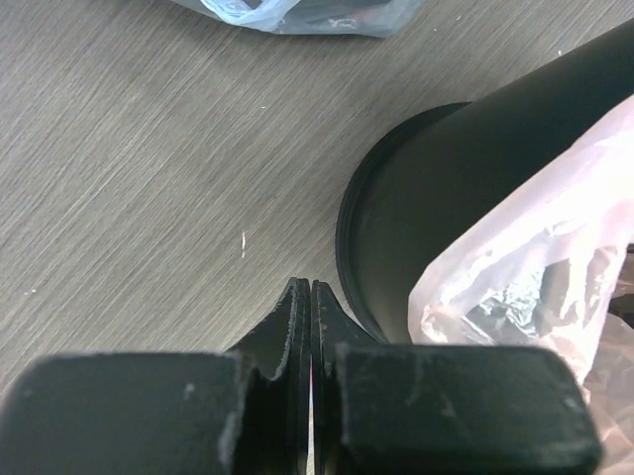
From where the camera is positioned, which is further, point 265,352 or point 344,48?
point 344,48

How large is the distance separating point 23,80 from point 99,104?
0.059 metres

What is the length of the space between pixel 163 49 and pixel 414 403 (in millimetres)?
339

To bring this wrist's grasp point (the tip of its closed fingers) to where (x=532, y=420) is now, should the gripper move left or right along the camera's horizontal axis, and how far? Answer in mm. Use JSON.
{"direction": "right", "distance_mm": 21}

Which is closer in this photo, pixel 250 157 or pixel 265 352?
pixel 265 352

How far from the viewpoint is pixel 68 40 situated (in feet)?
0.968

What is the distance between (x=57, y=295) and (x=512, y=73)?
0.420m

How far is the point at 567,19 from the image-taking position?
31.8 centimetres

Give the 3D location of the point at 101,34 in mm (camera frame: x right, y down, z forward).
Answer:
(-167, -158, 296)

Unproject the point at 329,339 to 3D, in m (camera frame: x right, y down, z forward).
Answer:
(0.003, 0.022, 0.087)

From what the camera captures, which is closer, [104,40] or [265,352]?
[265,352]

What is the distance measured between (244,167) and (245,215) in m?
0.038

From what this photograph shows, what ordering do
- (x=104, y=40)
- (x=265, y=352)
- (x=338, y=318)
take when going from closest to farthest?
(x=265, y=352) → (x=338, y=318) → (x=104, y=40)

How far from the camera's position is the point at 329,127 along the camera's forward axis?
12.43 inches

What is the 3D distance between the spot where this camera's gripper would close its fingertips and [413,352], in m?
0.115

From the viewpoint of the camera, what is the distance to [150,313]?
32.4cm

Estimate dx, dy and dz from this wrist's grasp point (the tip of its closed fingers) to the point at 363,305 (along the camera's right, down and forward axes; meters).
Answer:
(0.040, 0.035, 0.168)

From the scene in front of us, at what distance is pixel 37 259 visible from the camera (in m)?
0.313

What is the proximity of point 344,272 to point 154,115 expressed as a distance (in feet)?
0.649

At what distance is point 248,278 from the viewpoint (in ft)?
1.069

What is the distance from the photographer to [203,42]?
302mm

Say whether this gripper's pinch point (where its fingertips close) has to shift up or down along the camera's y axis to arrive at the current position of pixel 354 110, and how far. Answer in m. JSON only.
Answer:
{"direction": "up", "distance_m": 0.123}

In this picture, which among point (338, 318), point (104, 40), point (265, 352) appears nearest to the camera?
point (265, 352)

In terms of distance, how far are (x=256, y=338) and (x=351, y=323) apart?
0.081 feet

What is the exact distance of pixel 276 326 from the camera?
0.096m

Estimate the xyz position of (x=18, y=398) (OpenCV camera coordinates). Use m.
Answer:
(-0.025, 0.013, 0.032)

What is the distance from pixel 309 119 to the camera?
31.4 centimetres
